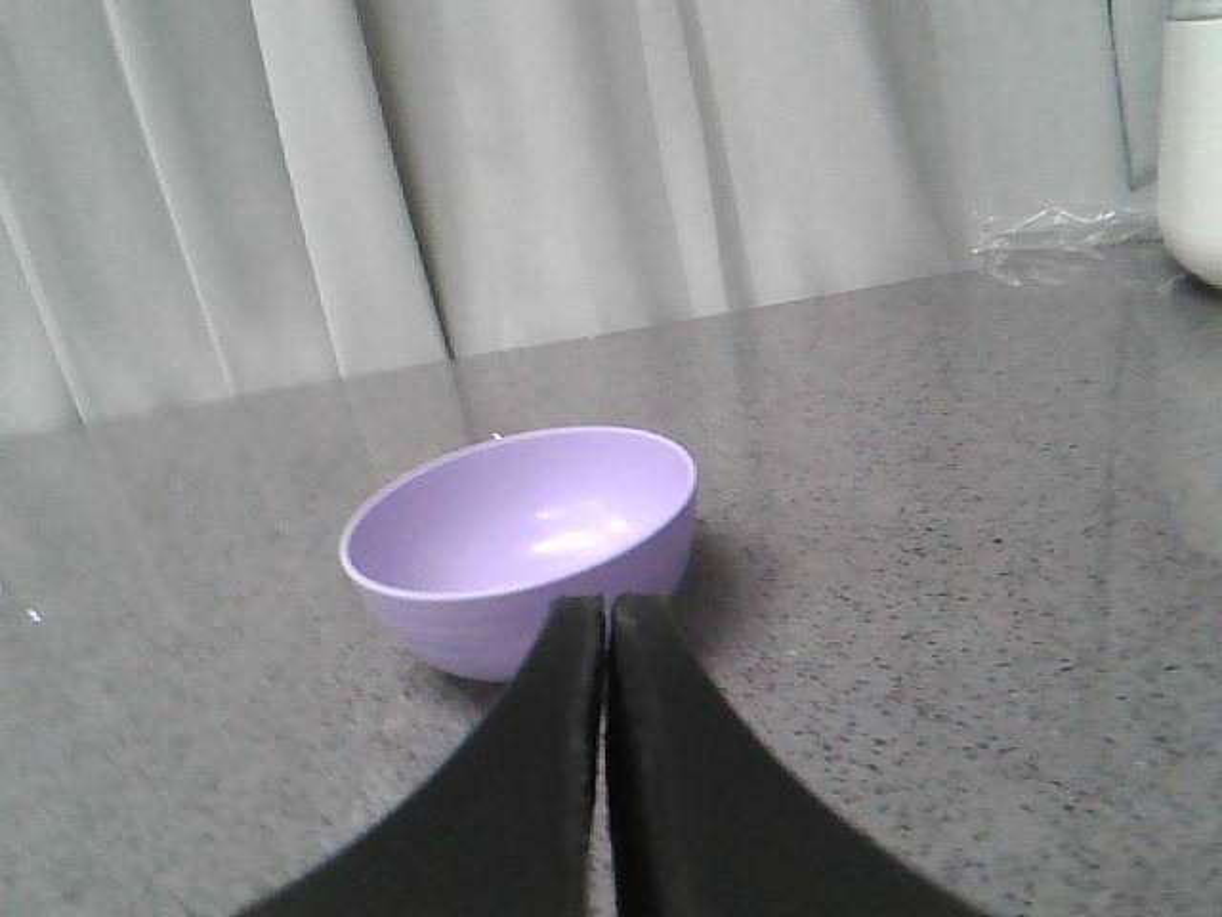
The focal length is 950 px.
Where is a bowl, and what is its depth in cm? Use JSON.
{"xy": [461, 553], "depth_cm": 38.8}
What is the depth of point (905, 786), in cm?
26.3
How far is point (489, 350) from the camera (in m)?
0.791
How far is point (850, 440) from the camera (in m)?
0.486
